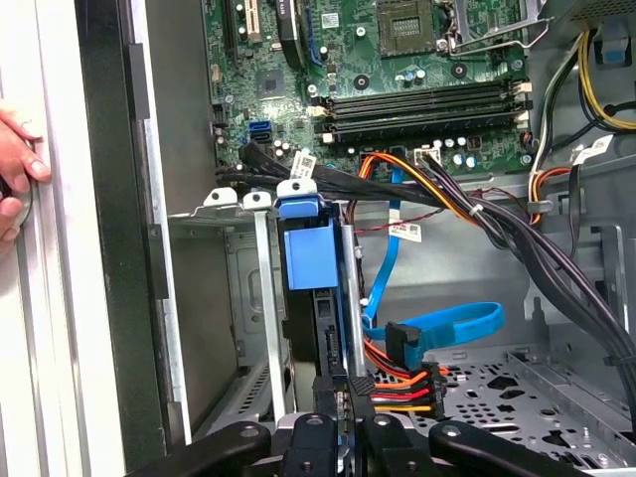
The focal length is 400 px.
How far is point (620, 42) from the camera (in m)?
0.30
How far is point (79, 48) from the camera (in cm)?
16.1
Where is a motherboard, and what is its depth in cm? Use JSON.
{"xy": [341, 79], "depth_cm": 30.9}
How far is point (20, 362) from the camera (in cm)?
35.5
